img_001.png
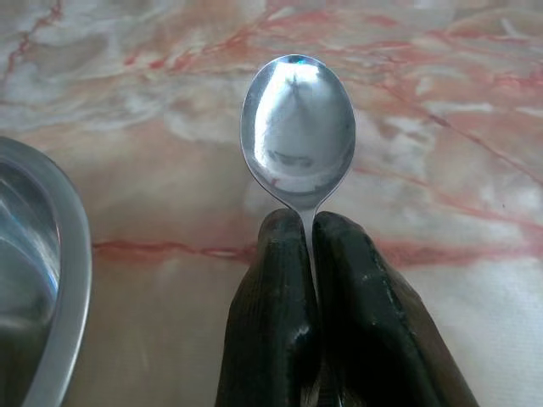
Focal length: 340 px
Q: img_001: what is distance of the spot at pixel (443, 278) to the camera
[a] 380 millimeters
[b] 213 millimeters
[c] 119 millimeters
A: c
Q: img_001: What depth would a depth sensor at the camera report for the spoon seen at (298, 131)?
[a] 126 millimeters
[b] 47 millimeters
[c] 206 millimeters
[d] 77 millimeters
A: a
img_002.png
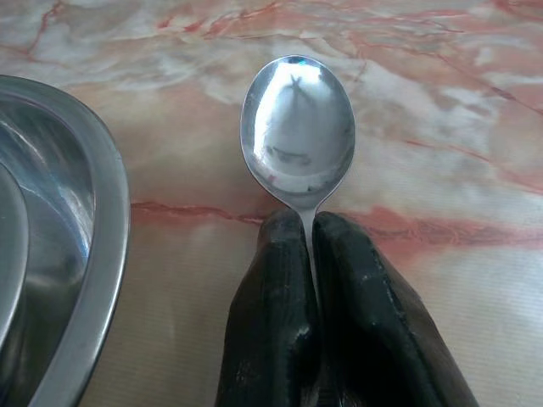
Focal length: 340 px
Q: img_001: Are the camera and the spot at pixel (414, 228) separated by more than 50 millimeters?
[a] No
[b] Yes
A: b
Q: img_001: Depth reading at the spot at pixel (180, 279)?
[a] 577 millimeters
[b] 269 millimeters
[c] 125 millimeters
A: c
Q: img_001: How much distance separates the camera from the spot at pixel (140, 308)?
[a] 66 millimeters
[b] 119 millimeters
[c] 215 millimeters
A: b
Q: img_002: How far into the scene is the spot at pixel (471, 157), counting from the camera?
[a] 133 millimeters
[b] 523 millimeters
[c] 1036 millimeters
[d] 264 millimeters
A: a
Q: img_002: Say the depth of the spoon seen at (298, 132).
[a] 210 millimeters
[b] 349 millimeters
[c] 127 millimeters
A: c
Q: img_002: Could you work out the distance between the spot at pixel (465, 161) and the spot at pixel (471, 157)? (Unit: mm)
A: 3 millimeters
